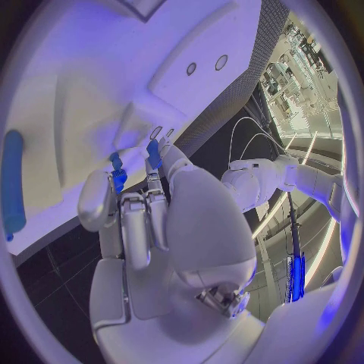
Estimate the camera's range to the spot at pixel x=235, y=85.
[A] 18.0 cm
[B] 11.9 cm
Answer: A
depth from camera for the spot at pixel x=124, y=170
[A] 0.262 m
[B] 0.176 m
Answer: B
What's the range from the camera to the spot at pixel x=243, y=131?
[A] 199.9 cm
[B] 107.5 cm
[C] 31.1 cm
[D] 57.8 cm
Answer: D
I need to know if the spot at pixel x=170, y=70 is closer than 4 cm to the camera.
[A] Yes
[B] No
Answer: B
